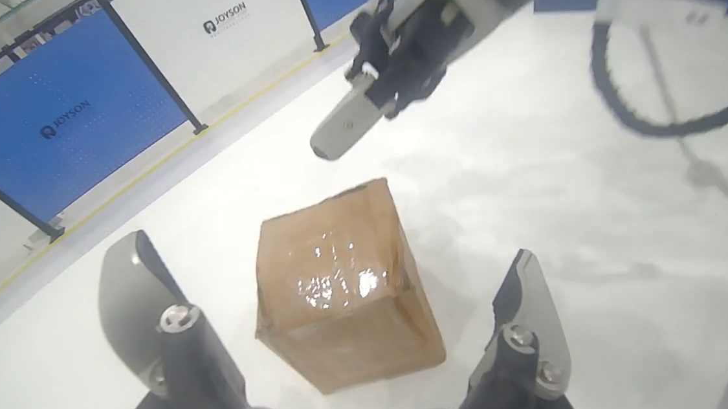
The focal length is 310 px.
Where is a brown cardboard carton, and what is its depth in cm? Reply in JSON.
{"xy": [344, 308], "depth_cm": 13.0}
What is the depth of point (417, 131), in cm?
34.6
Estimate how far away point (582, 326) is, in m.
0.16
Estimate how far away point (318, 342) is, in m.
0.14
